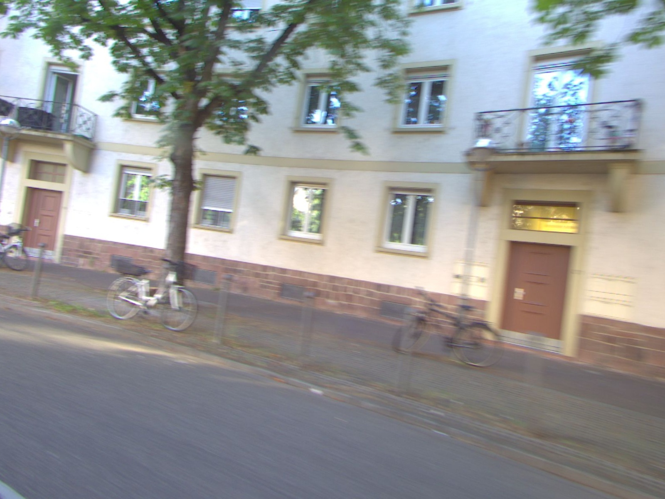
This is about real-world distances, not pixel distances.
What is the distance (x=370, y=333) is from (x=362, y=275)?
2.25 meters

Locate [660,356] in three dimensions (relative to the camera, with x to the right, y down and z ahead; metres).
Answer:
(6.04, 1.90, 7.19)

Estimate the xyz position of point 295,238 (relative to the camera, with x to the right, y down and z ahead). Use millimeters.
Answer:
(-1014, -281, 11581)

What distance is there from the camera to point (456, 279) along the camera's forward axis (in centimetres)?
954

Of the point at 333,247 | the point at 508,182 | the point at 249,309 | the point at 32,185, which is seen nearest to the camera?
the point at 508,182

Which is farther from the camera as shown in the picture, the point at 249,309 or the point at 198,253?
the point at 198,253

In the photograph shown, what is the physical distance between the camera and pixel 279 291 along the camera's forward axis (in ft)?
38.4

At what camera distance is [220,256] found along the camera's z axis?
1255 centimetres

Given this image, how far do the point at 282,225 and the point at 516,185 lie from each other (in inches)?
248

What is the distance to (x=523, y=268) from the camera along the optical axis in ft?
29.5

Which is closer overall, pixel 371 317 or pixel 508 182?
pixel 508 182

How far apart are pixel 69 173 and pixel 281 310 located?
9.00 meters

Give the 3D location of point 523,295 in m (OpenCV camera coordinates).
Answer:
(4.27, 1.00, 8.94)

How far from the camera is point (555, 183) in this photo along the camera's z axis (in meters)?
8.60

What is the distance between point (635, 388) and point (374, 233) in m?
6.31

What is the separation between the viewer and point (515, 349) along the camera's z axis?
8651 mm

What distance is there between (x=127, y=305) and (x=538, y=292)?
8226 mm

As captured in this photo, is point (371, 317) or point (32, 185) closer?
point (371, 317)

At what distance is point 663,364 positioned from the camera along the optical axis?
23.5 ft

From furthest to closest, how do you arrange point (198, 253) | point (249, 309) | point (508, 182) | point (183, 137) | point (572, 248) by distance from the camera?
point (198, 253) > point (249, 309) > point (508, 182) > point (572, 248) > point (183, 137)

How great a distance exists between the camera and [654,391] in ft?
21.1

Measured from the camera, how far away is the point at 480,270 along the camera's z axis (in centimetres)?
928

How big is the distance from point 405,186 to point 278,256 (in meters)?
4.10
